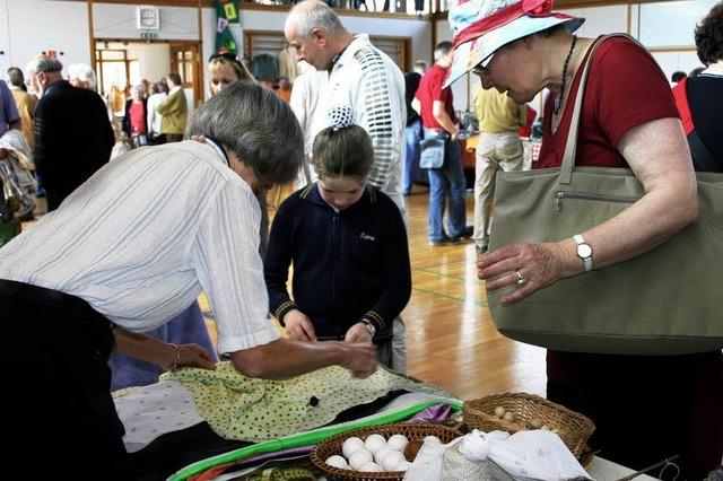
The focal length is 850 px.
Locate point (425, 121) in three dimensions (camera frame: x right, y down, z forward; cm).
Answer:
(57, -106, 756)

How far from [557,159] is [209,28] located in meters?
13.1

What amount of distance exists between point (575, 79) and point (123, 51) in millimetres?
16181

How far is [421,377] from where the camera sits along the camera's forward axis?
3957 mm

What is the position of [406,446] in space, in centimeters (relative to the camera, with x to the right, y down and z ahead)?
(8, 39, 159)

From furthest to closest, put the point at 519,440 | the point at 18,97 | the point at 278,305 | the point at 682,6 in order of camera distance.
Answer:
the point at 682,6 → the point at 18,97 → the point at 278,305 → the point at 519,440

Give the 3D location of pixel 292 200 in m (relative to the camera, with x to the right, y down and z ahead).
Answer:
(-0.22, -0.13, 2.68)

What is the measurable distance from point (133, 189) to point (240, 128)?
25 centimetres

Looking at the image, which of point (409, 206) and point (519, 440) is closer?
point (519, 440)

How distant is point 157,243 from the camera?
1457mm

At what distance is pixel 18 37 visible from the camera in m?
12.2

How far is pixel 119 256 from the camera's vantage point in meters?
1.43

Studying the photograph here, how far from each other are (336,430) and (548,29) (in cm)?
92

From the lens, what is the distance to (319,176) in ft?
8.50

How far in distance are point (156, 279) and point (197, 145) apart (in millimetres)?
260

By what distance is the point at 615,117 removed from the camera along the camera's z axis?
1541 mm

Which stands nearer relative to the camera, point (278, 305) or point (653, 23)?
point (278, 305)

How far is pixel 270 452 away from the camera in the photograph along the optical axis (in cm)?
165

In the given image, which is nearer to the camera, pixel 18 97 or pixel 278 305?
pixel 278 305

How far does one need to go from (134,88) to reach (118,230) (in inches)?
475

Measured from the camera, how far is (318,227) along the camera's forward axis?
2625 mm

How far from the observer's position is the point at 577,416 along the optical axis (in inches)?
62.4

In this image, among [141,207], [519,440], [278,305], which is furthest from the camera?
[278,305]
